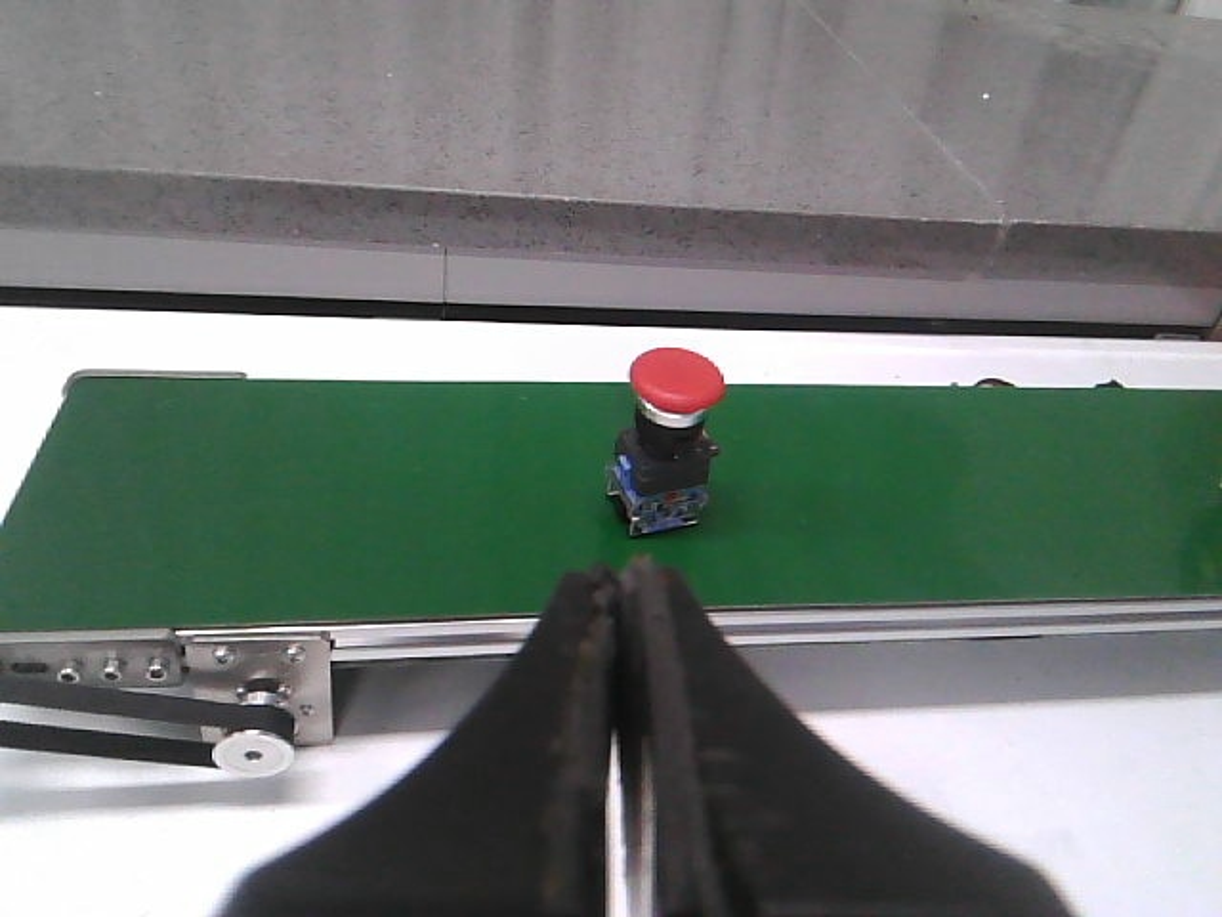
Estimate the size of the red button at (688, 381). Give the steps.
Actual span ≈ 3.6 cm
Edges: (631, 381), (722, 381)
Span in pixels = 722 - 631 = 91 px
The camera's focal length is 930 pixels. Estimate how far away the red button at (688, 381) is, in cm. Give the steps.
Distance = focal length · actual span / span in pixels = 930 · 3.6 / 91 = 36.8 cm
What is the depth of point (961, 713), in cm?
43.1
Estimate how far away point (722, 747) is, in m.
0.076
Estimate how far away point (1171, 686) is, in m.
0.456
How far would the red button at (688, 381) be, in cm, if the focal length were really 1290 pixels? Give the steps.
Distance = focal length · actual span / span in pixels = 1290 · 3.6 / 91 = 51.0 cm
